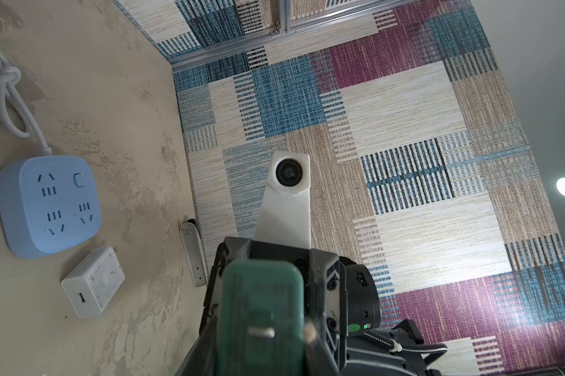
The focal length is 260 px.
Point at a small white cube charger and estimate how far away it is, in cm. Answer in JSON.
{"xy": [92, 281], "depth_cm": 30.2}
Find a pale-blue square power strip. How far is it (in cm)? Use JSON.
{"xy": [49, 207], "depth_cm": 27.0}
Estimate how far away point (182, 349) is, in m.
0.519
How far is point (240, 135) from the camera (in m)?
0.805
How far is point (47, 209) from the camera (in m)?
0.267
